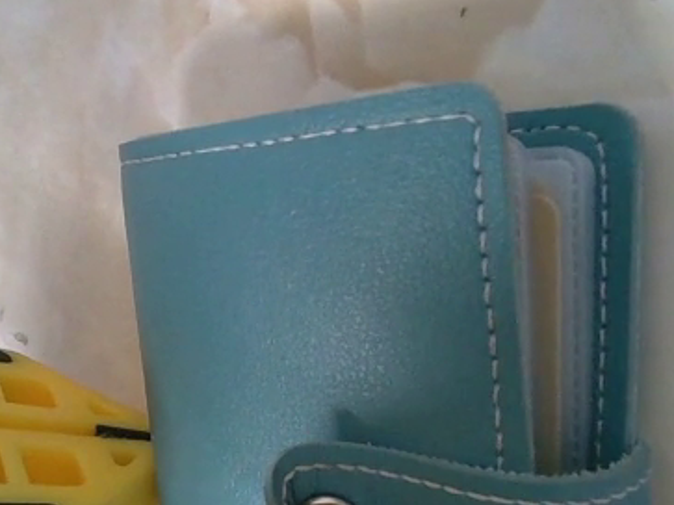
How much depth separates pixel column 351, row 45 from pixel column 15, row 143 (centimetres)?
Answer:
5.4 cm.
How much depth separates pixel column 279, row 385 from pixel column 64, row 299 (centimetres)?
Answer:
7.0 cm.
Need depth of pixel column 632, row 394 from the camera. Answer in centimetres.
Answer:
9.3 cm.
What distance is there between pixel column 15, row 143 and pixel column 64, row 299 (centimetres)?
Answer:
3.9 cm.
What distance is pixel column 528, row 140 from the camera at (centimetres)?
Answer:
9.7 cm.
